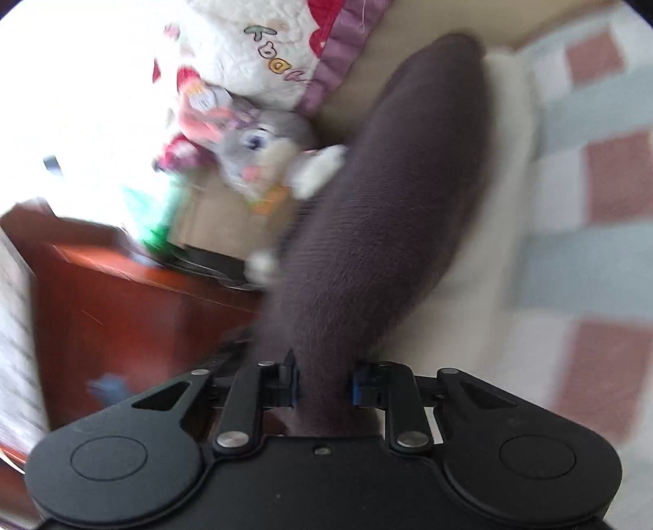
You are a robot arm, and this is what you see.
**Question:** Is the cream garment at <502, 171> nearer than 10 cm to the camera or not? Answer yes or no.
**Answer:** no

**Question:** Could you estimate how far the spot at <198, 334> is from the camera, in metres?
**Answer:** The spot at <198, 334> sits about 0.496 m away.

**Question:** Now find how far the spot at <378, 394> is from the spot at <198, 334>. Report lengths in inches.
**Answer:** About 18.2 in, straight-line.

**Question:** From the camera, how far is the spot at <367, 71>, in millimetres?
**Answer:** I'd estimate 399 mm.

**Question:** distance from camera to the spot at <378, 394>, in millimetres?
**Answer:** I'd say 97 mm.

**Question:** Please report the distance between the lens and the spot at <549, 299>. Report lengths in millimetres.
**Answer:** Roughly 190 mm.

